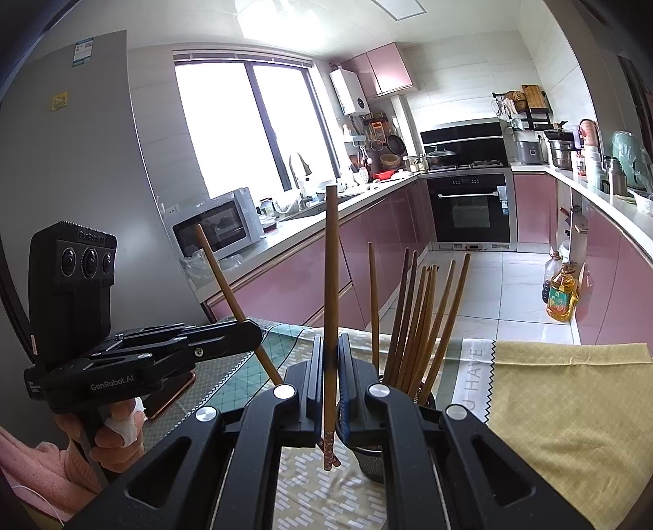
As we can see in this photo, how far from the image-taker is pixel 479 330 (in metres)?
1.246

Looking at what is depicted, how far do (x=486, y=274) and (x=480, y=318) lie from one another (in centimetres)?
56.5

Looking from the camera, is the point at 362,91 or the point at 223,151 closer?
the point at 223,151

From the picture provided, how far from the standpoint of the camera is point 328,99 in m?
1.933

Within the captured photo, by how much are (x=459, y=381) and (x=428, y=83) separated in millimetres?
2897

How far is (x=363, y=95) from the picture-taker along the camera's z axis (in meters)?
2.093

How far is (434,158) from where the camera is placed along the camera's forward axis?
2.011 meters

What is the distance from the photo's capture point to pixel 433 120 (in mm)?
2099

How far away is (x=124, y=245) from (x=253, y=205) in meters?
0.680

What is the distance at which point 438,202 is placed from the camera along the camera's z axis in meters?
2.076

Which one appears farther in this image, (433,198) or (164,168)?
(433,198)

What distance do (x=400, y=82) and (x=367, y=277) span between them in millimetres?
2077

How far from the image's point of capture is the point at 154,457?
0.043 meters

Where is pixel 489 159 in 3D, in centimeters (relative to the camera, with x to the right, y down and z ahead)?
(155.4, -118.1, 182.6)

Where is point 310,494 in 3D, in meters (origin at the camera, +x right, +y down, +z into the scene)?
(-0.019, 0.236, 0.203)

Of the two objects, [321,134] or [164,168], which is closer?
[164,168]

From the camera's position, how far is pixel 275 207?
5.174 feet
